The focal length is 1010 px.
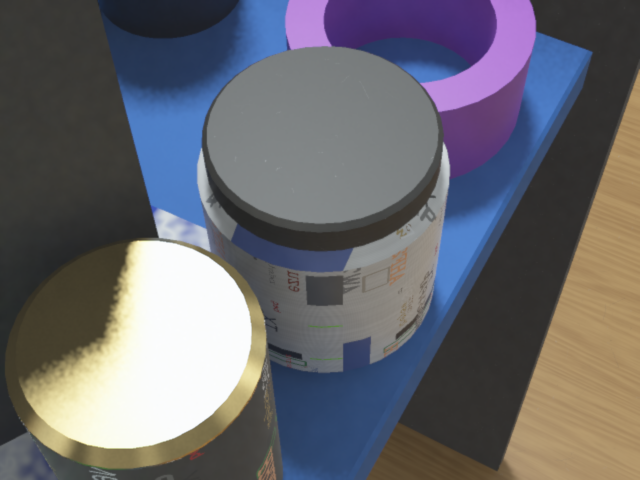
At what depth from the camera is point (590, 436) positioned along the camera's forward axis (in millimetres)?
1249

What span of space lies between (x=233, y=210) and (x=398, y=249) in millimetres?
56

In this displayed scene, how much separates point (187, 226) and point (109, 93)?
165 mm

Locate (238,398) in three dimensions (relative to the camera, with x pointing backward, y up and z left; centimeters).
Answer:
(-27.4, -4.3, 2.2)

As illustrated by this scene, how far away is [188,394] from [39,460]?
0.134 meters

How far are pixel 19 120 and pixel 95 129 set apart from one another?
2.4 cm

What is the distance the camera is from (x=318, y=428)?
0.385 m

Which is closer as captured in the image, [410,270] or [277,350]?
[410,270]

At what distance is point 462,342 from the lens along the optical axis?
3.383ft

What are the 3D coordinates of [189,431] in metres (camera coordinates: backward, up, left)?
(-0.267, -0.051, 0.035)

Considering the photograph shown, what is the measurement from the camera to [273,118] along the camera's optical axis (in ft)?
1.126

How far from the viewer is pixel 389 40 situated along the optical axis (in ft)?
1.645

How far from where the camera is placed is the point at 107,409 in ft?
0.888

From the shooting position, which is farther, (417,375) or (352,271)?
(417,375)

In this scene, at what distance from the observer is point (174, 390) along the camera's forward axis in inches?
10.77

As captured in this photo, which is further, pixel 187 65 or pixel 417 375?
pixel 187 65

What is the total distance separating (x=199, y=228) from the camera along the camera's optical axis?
439 mm
